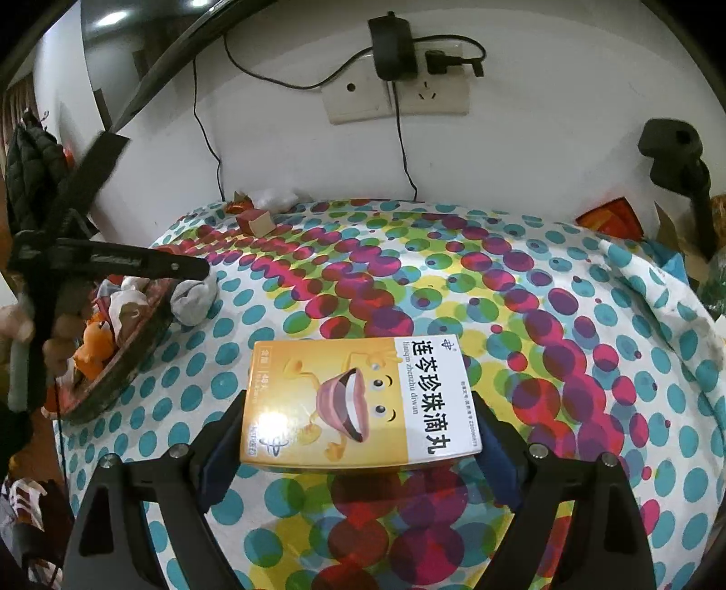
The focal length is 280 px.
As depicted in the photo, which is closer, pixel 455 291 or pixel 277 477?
pixel 277 477

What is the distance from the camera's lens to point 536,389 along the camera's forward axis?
0.136 m

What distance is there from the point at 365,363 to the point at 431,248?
183mm

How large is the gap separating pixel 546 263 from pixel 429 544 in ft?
0.767

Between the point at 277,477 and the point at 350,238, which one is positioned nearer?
the point at 277,477

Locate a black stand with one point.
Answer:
(676, 154)

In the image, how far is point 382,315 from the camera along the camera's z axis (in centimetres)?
20.7

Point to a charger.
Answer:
[395,46]

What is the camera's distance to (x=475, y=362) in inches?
6.34

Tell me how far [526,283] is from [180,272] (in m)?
0.271

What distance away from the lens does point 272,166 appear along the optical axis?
38.1 centimetres

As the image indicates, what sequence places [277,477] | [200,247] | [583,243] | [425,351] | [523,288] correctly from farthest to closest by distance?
[200,247] > [583,243] > [523,288] > [277,477] > [425,351]

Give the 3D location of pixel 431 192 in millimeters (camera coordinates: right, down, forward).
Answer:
(90, -149, 311)

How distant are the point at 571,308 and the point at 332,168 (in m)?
0.329

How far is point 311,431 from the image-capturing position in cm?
8.7

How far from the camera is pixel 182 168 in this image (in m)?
0.464

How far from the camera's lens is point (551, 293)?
0.597 ft

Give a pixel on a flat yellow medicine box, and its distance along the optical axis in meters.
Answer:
[359, 400], 0.094 meters

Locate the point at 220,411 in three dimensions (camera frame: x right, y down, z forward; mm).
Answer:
(-98, 70, 174)

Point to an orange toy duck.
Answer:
(95, 350)

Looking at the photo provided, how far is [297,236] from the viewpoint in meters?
0.328
